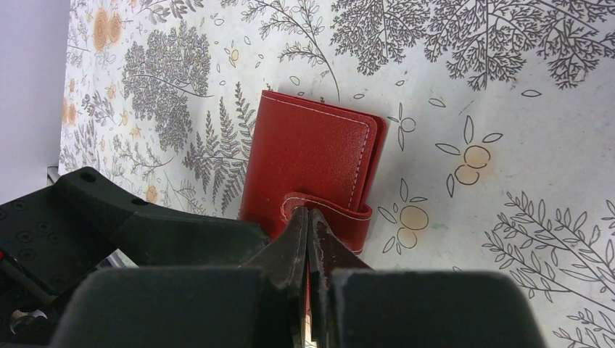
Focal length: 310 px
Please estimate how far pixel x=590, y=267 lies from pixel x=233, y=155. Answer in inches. They're about 7.5 in apart.
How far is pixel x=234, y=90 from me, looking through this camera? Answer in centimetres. I'd estimate 21.2 cm.
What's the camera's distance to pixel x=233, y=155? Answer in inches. Looks like 8.5 in.
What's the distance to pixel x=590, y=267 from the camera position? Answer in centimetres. The camera is 10.4 cm from pixel x=590, y=267.
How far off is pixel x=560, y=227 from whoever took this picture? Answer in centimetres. It's about 10.8 cm away.
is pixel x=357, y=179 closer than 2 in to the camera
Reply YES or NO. NO
